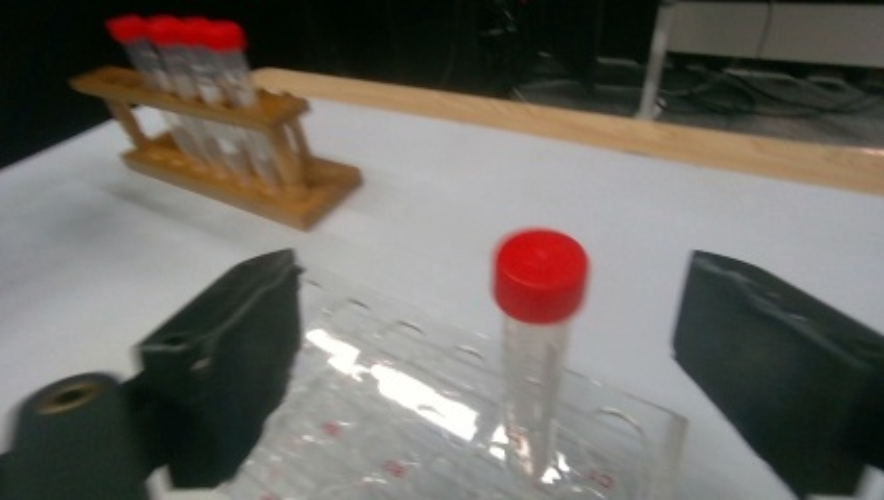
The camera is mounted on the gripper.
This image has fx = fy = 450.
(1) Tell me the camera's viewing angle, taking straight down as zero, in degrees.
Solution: 49
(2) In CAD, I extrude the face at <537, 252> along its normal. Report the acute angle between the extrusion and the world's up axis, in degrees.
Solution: 0
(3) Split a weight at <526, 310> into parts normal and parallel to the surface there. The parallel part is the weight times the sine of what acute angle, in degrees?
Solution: 87
